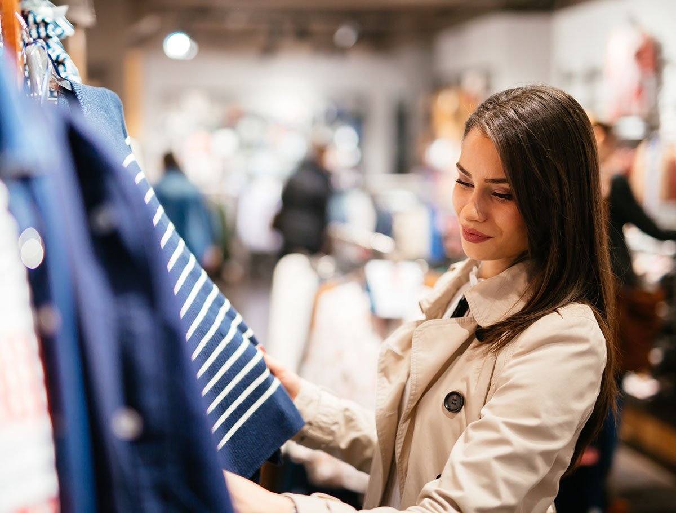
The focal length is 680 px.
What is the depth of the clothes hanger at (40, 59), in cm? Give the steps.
Endpoints: (16, 13), (66, 90)
Physical size ~ 12.4 cm
Size in the image = sqrt((66 - 16)**2 + (90 - 13)**2) = 92 px
Depth = focal length * physical size / size in the image = 680 * 12.4 / 92 = 91.7 cm
